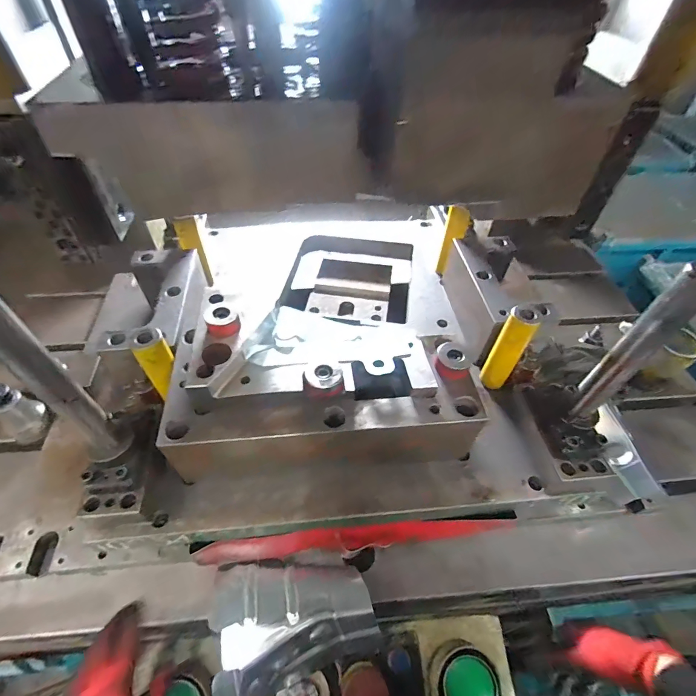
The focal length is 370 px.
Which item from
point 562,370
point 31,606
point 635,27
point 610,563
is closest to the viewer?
point 635,27

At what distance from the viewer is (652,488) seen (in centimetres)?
58.3

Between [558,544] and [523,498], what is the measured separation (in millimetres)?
205

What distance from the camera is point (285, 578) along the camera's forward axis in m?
0.472

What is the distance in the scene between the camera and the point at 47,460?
56.7cm

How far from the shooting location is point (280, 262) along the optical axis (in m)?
0.820

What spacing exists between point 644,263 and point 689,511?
68.06 inches

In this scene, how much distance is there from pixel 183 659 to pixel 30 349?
43.3 cm

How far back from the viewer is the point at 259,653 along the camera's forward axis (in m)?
0.398

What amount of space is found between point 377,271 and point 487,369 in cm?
40.7

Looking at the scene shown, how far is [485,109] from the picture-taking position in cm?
18.2

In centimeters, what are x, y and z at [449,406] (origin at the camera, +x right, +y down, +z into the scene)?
(12.1, 7.2, 44.6)

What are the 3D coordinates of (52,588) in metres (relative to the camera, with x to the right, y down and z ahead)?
(-0.431, 0.351, 0.505)

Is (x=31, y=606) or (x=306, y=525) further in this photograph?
(x=31, y=606)

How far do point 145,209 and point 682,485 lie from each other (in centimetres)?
94.1

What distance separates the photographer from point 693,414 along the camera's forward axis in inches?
28.70

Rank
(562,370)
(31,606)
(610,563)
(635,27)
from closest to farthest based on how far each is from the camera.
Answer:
(635,27), (31,606), (610,563), (562,370)

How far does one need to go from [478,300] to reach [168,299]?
48.4 cm

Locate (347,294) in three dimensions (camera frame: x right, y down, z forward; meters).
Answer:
(-0.003, -0.112, 0.827)

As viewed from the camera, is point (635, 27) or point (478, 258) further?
point (478, 258)

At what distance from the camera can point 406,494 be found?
0.498 m

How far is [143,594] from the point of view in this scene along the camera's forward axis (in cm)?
53.1

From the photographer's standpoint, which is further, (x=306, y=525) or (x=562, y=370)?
(x=562, y=370)
